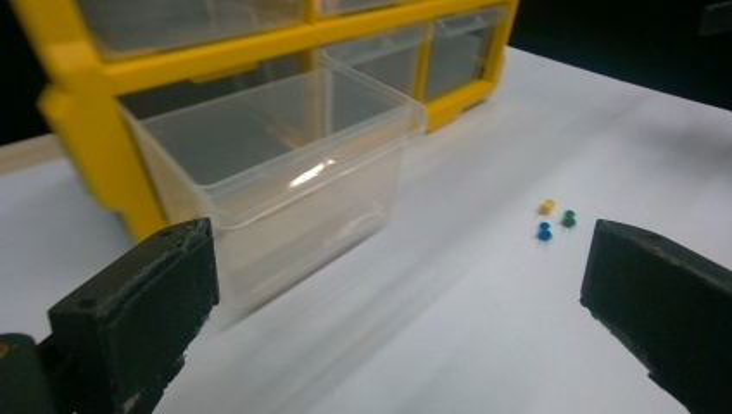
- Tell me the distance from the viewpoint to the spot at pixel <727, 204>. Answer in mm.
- About 304 millimeters.
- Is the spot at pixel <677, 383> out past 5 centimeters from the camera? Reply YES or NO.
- YES
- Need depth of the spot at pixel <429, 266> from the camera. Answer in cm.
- Roughly 23.7 centimeters from the viewpoint.
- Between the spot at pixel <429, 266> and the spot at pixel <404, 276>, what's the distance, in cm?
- Somewhere around 1.9 centimeters.
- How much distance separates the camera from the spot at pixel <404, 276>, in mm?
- That's 229 millimeters.
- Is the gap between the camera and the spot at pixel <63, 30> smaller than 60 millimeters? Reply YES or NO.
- NO
